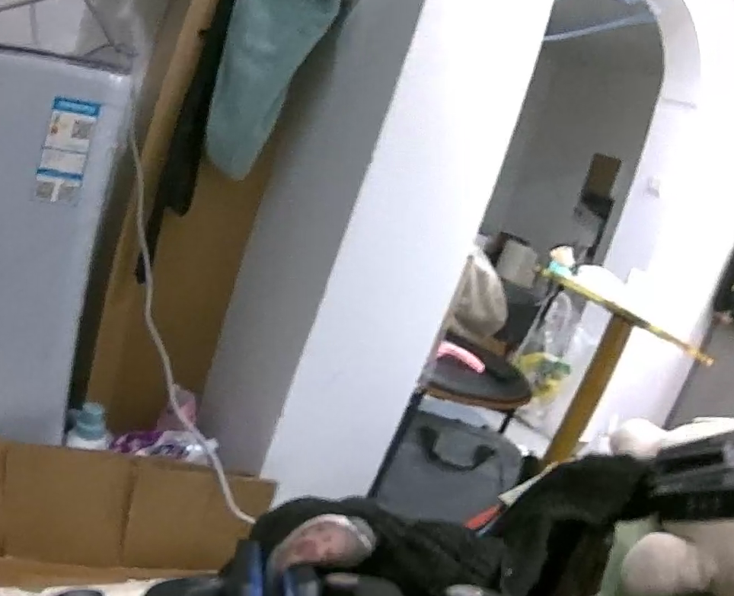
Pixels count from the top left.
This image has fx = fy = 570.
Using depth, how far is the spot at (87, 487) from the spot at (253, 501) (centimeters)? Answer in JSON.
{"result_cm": 27.2}

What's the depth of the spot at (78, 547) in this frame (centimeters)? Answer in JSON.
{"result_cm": 78.1}

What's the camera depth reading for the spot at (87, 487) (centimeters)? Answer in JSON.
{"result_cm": 77.7}

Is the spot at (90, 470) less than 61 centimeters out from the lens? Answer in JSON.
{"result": false}

